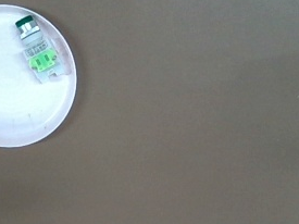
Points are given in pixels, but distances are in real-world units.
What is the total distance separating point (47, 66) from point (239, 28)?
24.9cm

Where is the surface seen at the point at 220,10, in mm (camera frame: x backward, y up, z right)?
(-559, 128, 87)

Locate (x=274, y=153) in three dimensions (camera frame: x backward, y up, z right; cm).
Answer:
(-60.4, -5.8, 16.7)

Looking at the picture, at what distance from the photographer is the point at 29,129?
0.555m

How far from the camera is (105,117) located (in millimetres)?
568

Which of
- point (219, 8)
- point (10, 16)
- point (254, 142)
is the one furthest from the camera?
point (254, 142)

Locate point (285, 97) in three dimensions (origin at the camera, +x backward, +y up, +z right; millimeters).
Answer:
(-590, 18, 176)

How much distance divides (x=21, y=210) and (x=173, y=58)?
0.300 m

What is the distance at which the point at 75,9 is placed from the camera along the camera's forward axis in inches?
21.18

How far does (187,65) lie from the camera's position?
22.37 inches

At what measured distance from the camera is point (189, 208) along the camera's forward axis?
1.986 feet

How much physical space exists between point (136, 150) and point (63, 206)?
5.16 inches

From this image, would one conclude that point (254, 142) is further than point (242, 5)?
Yes

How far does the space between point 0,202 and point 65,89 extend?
0.191 meters

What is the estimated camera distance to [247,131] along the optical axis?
59.4 cm

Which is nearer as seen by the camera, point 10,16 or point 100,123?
point 10,16

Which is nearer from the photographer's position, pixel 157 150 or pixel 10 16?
pixel 10 16

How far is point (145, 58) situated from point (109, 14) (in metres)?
0.072

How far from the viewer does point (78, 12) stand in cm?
53.9

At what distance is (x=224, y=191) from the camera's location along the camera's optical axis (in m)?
0.607

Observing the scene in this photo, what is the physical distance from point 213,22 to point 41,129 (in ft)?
0.865

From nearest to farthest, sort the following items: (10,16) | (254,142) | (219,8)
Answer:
(10,16) → (219,8) → (254,142)

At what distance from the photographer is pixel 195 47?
0.565 metres
